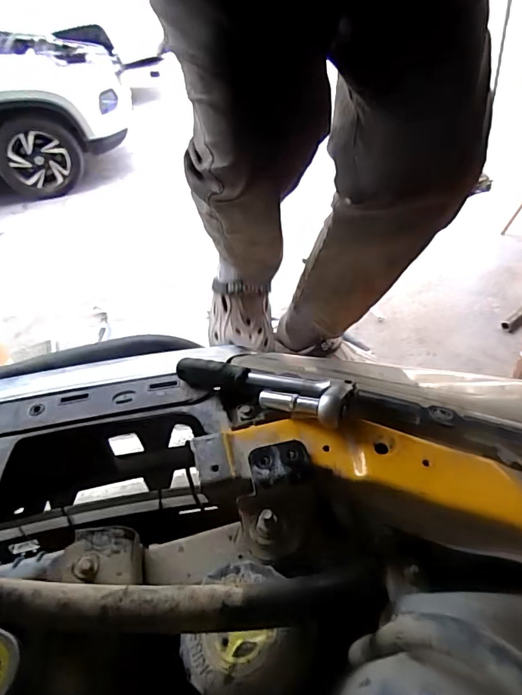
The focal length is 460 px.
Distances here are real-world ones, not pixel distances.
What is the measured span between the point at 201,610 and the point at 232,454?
0.447 feet

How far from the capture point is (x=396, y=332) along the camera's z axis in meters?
2.153

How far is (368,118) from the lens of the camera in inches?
18.32

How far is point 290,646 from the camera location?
304mm

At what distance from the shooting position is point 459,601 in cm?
33.4

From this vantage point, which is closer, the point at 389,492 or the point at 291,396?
the point at 389,492

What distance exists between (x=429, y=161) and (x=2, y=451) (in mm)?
511

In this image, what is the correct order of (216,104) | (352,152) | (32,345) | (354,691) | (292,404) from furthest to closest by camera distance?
(32,345), (352,152), (292,404), (216,104), (354,691)

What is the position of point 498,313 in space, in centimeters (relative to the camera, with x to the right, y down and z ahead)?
(113.6, -16.5, 219.7)

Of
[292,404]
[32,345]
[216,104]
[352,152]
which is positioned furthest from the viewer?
[32,345]

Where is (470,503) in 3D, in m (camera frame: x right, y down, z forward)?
(0.160, 0.120, 0.352)

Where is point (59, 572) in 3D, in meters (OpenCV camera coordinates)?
(-0.152, 0.171, 0.347)

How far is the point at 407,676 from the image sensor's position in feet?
0.864

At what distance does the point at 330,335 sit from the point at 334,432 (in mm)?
332

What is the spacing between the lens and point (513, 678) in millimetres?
218

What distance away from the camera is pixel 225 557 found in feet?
1.292

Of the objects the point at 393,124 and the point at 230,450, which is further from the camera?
the point at 393,124

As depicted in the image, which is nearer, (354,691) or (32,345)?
(354,691)

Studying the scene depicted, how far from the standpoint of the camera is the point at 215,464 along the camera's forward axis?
0.389 m

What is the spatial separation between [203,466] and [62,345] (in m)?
2.024

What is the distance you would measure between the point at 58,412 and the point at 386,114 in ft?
1.521

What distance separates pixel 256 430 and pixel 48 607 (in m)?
0.207

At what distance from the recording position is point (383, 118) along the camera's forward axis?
45.9 cm
